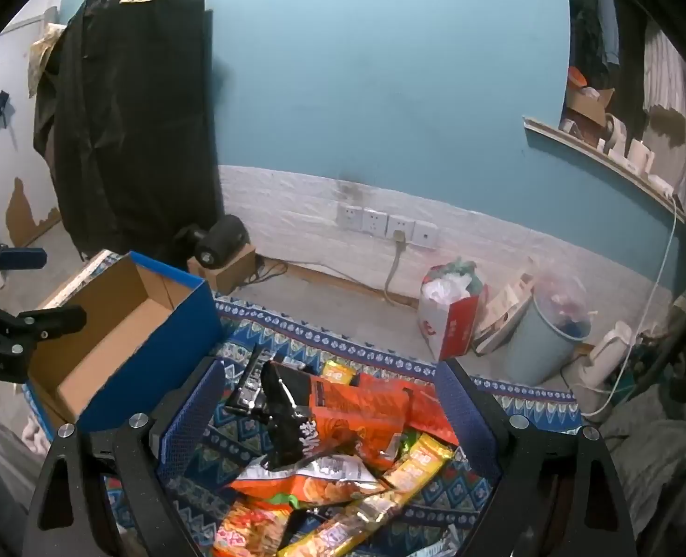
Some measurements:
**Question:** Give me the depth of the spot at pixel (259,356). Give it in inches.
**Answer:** 14.6 inches, roughly.

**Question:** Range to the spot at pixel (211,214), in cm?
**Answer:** It's roughly 104.1 centimetres from the lens.

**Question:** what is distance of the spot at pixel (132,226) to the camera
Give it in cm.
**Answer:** It's about 71.2 centimetres away.

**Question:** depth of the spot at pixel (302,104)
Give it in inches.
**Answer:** 30.0 inches, roughly.

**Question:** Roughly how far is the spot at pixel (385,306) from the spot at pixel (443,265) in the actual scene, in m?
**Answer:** ~0.297 metres

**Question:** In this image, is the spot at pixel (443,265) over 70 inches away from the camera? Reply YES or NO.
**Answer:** NO

